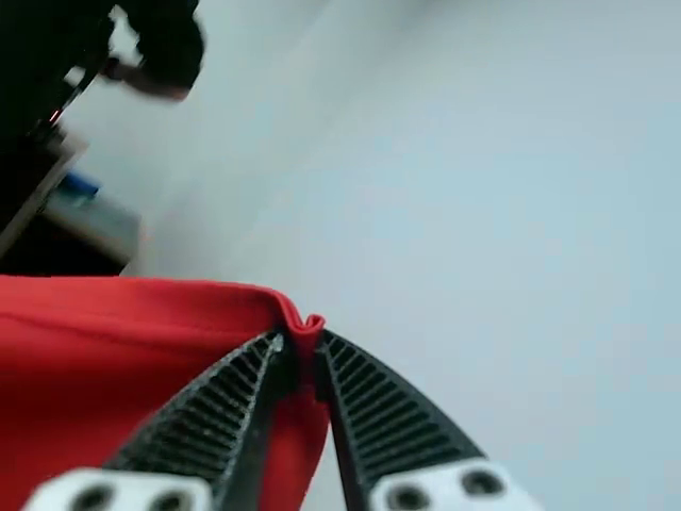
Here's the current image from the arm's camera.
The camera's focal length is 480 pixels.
> How much distance separates the camera from the spot at 619,429, in centimetres? Roughly is fine. Answer in JSON.
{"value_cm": 37}
> How much distance separates the camera from the spot at 526,332, in centimetres? Roughly is fine. Answer in JSON.
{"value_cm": 46}
> How much distance separates the camera from the spot at 526,106, in centimetres? Roughly is fine. Answer in JSON.
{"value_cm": 63}
> How much distance separates the camera from the spot at 618,477, in centimetres? Roughly is fine. Answer in JSON.
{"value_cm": 36}
> How much distance separates the camera from the spot at 545,68, in centimetres? Roughly is fine. Answer in JSON.
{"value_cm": 65}
> How much distance separates the camera from the spot at 430,280, in centimetres? Roughly is fine. Answer in JSON.
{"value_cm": 57}
